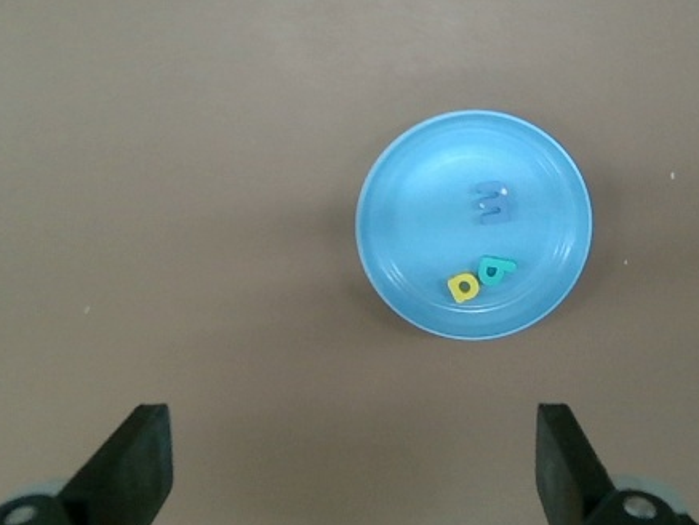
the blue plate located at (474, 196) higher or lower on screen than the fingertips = higher
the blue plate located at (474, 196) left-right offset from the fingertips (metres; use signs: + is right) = 0.078
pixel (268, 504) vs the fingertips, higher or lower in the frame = lower
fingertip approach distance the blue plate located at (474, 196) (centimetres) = 37.4
